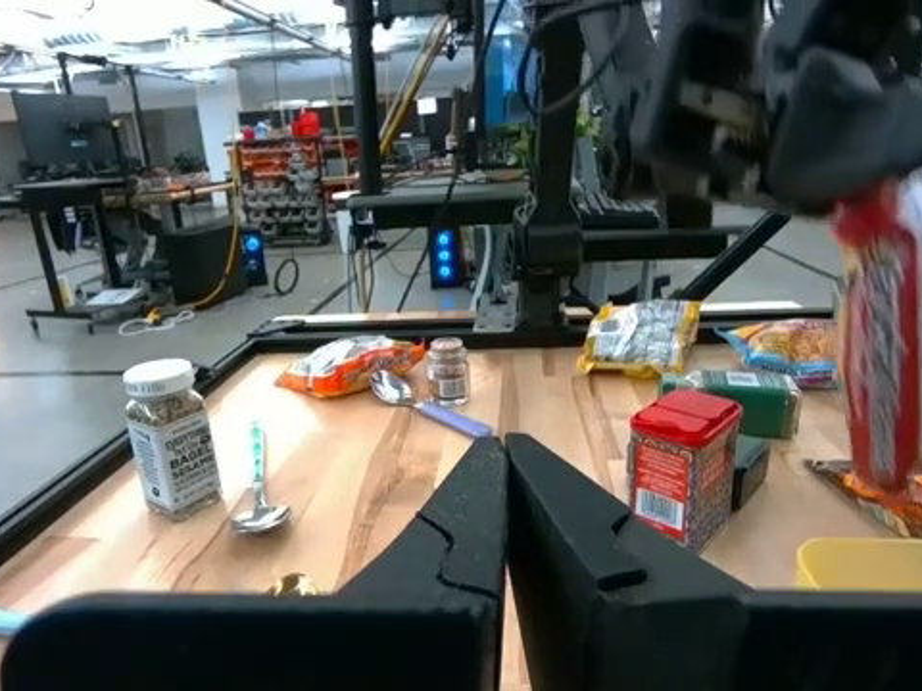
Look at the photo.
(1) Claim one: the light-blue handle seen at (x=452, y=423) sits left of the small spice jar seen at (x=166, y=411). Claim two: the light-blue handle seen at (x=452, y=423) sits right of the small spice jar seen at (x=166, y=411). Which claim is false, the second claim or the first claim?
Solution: the first claim
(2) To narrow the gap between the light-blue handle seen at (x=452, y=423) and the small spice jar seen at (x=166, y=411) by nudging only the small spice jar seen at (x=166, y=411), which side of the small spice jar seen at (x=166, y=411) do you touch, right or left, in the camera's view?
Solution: left
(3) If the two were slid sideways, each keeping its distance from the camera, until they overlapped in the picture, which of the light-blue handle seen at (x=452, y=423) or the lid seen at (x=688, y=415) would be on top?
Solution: the lid
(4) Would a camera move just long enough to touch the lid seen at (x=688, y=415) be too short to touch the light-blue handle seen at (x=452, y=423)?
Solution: yes
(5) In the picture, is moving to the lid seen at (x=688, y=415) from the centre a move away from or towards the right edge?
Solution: towards
